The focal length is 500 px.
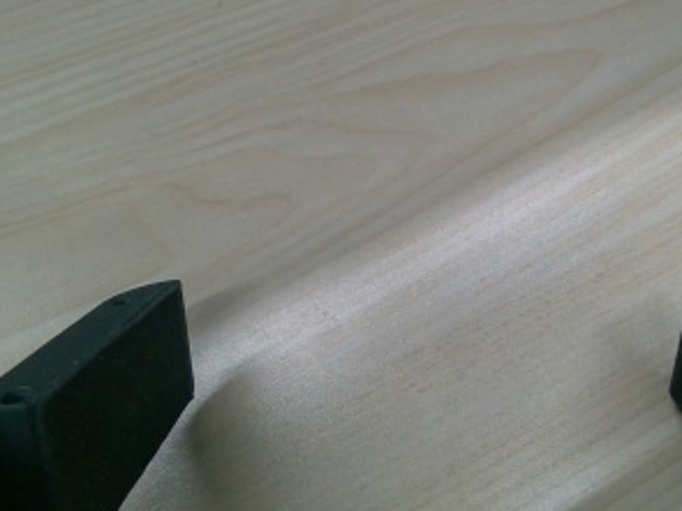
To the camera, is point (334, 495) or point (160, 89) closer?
point (334, 495)

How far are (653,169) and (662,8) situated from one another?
0.080m

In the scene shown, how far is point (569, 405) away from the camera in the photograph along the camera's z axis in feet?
0.407

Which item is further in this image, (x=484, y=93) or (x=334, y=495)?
(x=484, y=93)

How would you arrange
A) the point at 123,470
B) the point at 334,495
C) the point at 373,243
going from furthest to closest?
the point at 373,243, the point at 334,495, the point at 123,470

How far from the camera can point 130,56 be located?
208mm

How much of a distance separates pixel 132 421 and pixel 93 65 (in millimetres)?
174

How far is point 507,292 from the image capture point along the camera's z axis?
0.140 m

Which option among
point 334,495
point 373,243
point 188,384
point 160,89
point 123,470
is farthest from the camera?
point 160,89

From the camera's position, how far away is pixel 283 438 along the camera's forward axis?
13.0 cm

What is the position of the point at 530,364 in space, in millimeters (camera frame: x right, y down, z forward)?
(51, 29, 130)

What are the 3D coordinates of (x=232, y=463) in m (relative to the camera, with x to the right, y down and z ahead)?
(-0.027, 0.053, 0.129)

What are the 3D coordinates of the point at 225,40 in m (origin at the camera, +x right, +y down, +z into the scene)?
(-0.046, -0.086, 0.206)

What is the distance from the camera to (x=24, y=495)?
6.5cm

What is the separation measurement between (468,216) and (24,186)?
151mm

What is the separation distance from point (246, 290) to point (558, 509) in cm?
10.1

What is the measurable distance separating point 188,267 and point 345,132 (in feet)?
0.226

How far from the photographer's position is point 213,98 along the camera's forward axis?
0.629 feet

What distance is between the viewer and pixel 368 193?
0.532 feet

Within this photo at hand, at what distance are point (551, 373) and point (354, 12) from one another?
0.518ft

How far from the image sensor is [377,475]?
12.3cm

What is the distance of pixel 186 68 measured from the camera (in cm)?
20.1
